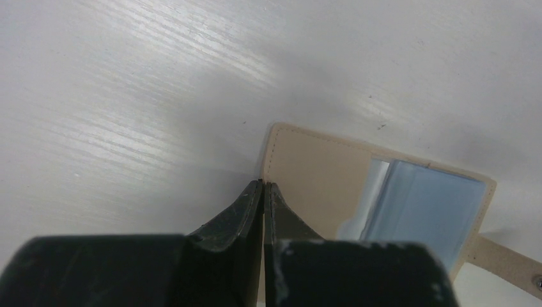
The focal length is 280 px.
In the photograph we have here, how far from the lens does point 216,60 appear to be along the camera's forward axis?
5.26 inches

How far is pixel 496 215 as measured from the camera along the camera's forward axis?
196 mm

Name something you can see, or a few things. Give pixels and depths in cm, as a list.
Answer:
- blue card (422, 204): 17.6 cm

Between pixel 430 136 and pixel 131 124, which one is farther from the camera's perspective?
pixel 430 136

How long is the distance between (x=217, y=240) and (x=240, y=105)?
8.3cm

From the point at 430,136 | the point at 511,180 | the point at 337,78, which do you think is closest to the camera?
the point at 337,78

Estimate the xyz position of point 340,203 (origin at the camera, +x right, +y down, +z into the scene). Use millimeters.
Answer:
(39, 27, 164)

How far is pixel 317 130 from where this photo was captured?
152mm

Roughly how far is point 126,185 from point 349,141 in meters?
0.121

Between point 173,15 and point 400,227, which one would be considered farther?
point 400,227

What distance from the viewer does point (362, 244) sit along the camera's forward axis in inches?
1.31

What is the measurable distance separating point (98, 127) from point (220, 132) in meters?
0.057

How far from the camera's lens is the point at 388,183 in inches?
6.61

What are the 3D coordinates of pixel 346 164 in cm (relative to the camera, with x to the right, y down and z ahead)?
(4.1, 0.4, 16.0)

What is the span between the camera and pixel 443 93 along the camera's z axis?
0.163 meters

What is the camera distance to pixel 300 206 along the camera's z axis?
0.523 feet

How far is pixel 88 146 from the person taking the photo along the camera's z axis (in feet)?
0.430
